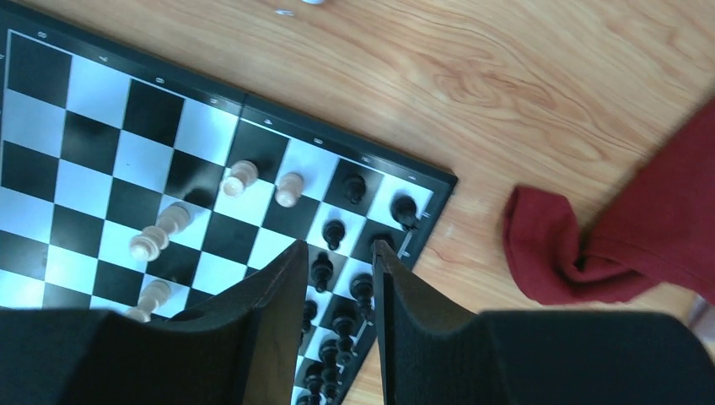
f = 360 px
Does the TCP fall short of the red cloth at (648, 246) after 2 inches along its heading?
(A) No
(B) Yes
(A) No
how far ahead along the gripper direction is the board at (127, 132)
(A) 1.2 inches
(B) 5.9 inches
(C) 3.5 inches
(D) 2.1 inches
(C) 3.5 inches
Relative to the gripper, how far over to the left or right is the red cloth?
(A) 7.4 inches left
(B) 7.4 inches right
(B) 7.4 inches right
What left-right shift would put the TCP in line with the board?
(A) 5.1 inches right
(B) 5.1 inches left
(B) 5.1 inches left
